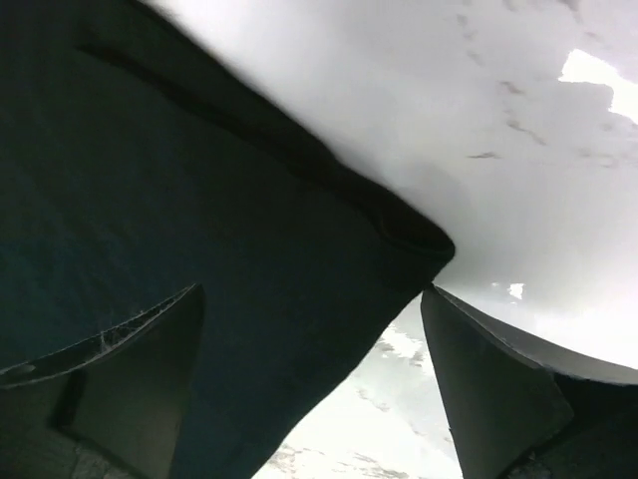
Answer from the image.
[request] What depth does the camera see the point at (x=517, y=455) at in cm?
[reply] 7.9 centimeters.
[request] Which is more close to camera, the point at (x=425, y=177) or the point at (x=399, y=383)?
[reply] The point at (x=425, y=177).
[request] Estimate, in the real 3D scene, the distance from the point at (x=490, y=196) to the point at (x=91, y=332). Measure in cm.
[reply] 29.5 centimeters.
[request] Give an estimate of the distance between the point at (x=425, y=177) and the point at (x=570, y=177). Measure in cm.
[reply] 4.4 centimeters.
